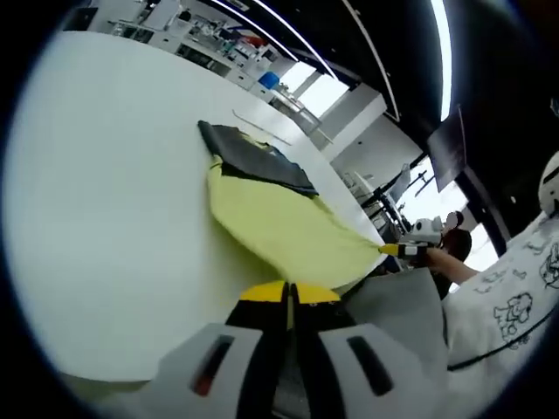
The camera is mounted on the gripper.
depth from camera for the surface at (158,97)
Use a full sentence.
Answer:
The distance between the lens and the surface at (158,97) is 28.6 centimetres.
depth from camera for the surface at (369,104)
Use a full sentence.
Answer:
The distance between the lens and the surface at (369,104) is 393.0 centimetres.
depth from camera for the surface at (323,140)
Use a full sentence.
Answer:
The distance between the lens and the surface at (323,140) is 412.7 centimetres.
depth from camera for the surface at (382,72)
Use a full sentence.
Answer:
The distance between the lens and the surface at (382,72) is 284.7 centimetres.
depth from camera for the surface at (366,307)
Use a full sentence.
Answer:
The distance between the lens and the surface at (366,307) is 32.4 centimetres.
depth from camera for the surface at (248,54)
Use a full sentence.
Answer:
The distance between the lens and the surface at (248,54) is 477.4 centimetres.
